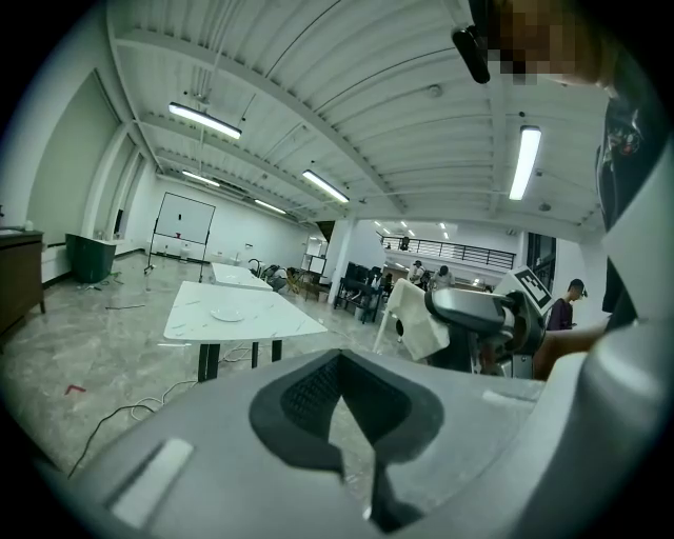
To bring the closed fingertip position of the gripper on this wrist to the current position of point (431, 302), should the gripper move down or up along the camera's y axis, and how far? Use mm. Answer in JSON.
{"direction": "up", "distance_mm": 23}

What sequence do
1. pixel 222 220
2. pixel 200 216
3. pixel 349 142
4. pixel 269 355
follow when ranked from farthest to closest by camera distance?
1. pixel 222 220
2. pixel 200 216
3. pixel 349 142
4. pixel 269 355

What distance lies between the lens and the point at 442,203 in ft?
9.628

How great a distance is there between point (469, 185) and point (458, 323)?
318.7 centimetres

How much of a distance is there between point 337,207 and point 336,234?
830mm

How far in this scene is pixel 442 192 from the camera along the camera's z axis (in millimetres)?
2544

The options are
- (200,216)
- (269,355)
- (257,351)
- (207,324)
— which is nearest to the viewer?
(207,324)

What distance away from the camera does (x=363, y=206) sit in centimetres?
436.1

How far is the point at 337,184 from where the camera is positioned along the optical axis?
3494 mm

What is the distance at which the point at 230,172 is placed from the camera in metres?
3.685

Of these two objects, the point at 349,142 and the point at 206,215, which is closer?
the point at 349,142

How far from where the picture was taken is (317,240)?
5.366 metres

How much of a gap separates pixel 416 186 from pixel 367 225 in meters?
2.549

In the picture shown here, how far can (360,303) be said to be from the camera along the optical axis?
3.835m

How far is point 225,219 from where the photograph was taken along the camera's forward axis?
465.2cm

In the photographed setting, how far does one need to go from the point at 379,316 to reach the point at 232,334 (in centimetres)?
386.2

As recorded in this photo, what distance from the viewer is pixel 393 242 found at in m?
5.518

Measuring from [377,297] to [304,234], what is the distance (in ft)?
12.199

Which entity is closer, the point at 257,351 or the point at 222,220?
the point at 257,351

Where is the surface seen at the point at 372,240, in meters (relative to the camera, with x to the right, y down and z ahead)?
(1.134, -0.978, 5.306)

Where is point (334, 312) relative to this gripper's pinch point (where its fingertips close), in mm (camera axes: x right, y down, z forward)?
(-127, 1025, 3756)

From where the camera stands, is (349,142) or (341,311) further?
(341,311)

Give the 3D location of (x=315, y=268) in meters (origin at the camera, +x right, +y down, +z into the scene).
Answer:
(-0.646, -0.002, 4.275)

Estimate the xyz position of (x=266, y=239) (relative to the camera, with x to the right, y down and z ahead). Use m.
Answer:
(-2.652, -1.089, 5.476)

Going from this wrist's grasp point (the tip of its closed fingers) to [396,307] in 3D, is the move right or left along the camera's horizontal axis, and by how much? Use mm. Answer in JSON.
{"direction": "right", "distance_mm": 61}

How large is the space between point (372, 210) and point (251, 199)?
409.8 centimetres

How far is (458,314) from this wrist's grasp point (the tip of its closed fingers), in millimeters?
98
